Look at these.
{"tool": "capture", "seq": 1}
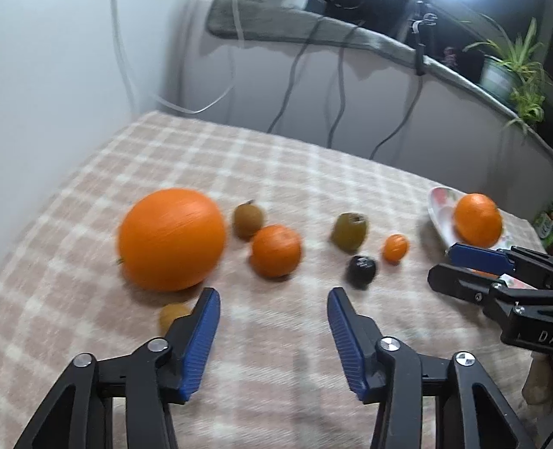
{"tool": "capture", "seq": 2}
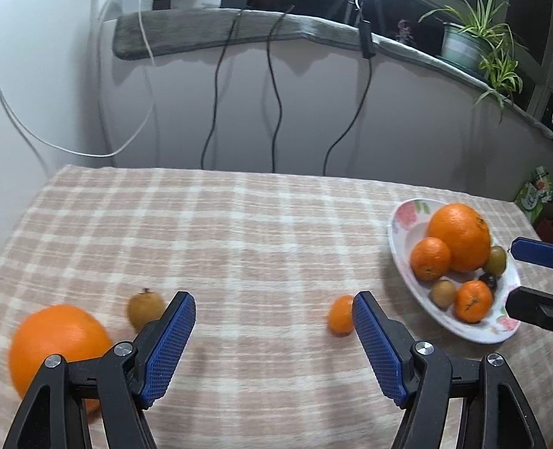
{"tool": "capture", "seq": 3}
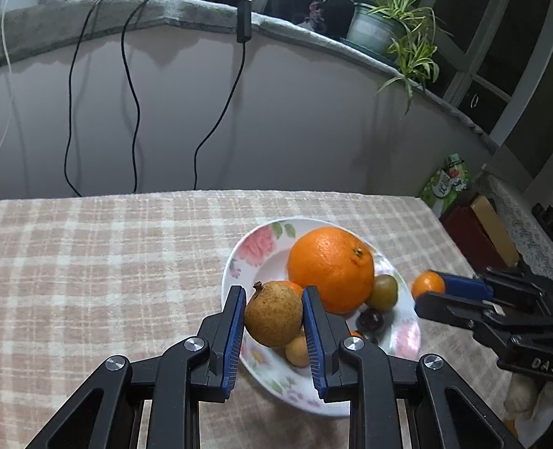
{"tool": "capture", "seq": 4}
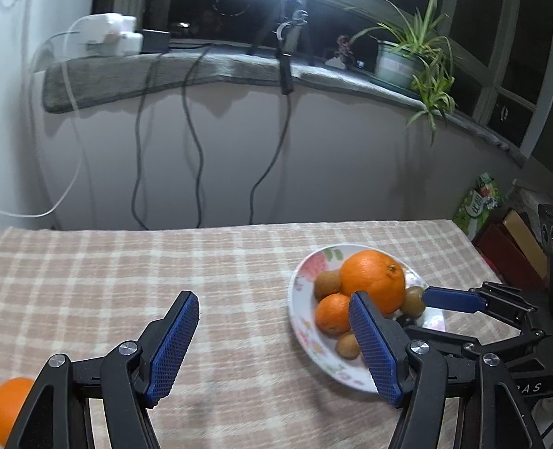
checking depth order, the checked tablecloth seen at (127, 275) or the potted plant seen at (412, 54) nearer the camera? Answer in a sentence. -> Weighing the checked tablecloth seen at (127, 275) against the potted plant seen at (412, 54) for camera distance, the nearer is the checked tablecloth.
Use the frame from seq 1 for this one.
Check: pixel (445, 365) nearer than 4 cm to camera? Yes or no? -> no
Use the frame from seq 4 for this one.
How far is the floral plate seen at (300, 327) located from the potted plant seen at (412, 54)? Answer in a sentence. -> The floral plate seen at (300, 327) and the potted plant seen at (412, 54) sit about 59.1 cm from each other.
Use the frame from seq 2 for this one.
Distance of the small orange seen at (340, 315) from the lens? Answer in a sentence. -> Seen from the camera, the small orange seen at (340, 315) lies at a depth of 17.1 cm.
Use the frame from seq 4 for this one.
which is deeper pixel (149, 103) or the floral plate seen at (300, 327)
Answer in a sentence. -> Comparing pixel (149, 103) with the floral plate seen at (300, 327), the object at greater depth is pixel (149, 103).
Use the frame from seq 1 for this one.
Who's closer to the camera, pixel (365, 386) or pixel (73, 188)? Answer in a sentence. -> The nearer to the camera, of pixel (365, 386) and pixel (73, 188), is pixel (365, 386).
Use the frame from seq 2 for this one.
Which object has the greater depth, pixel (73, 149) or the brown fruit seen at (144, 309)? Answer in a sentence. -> Out of pixel (73, 149) and the brown fruit seen at (144, 309), the one further from the camera is pixel (73, 149).
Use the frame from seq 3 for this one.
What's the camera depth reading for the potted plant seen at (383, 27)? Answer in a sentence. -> The potted plant seen at (383, 27) is at a depth of 39.8 cm.
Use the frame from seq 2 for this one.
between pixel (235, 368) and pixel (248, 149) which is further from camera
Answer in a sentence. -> Given pixel (235, 368) and pixel (248, 149), the farther one from the lens is pixel (248, 149).
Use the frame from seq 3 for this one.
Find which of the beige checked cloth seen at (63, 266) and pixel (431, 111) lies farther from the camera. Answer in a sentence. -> Between the beige checked cloth seen at (63, 266) and pixel (431, 111), the more distant from the lens is pixel (431, 111).
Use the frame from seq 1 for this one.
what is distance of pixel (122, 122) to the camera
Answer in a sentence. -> The camera is separated from pixel (122, 122) by 31.0 cm.
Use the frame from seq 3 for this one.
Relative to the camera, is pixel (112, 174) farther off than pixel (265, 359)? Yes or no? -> yes
